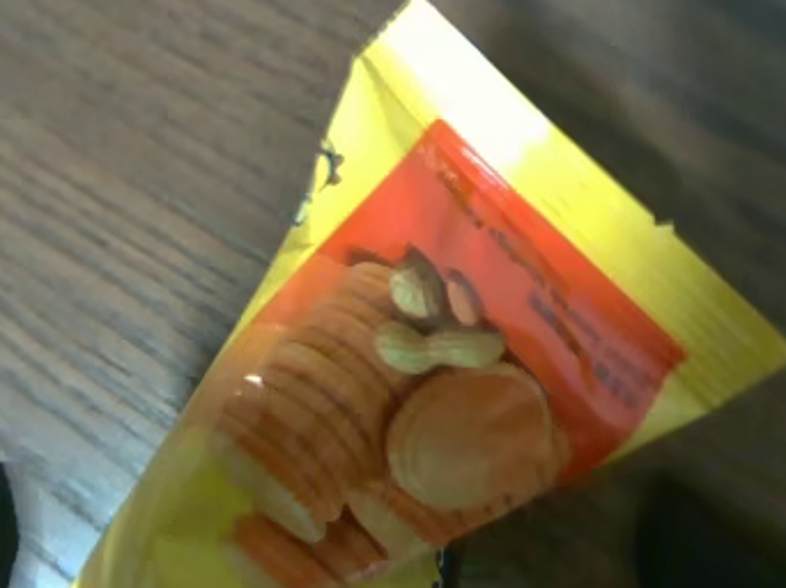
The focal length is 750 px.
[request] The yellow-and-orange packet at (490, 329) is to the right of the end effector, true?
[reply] Yes
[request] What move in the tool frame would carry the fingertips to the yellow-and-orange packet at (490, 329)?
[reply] 0.8 inches right, 0.9 inches up, 0.2 inches forward
